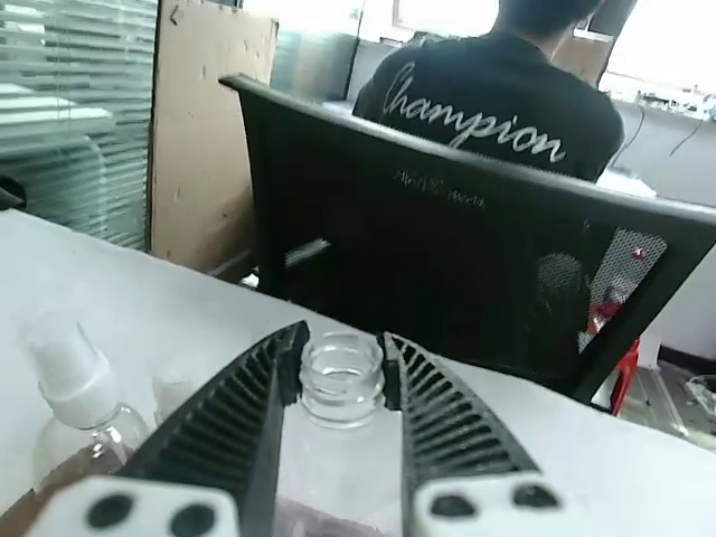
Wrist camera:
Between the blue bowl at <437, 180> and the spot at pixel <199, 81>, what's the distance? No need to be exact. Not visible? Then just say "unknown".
unknown
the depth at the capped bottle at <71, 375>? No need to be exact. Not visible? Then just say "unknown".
17 cm.
